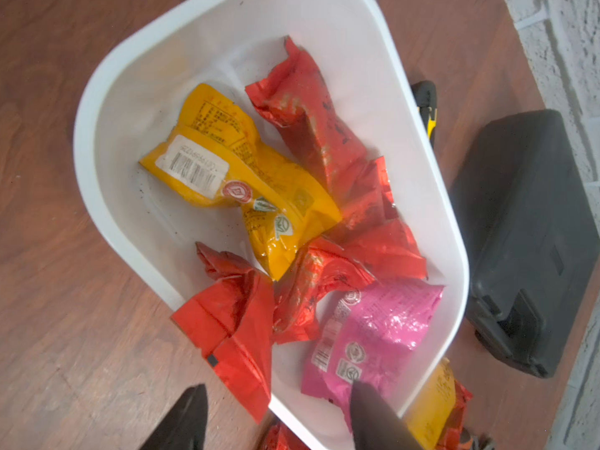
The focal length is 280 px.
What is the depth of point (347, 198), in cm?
17.7
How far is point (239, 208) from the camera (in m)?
0.193
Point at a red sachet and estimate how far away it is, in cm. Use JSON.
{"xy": [234, 328], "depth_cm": 11.0}
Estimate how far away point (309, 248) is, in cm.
15.4
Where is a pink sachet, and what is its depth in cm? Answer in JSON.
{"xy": [367, 338], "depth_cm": 20.8}
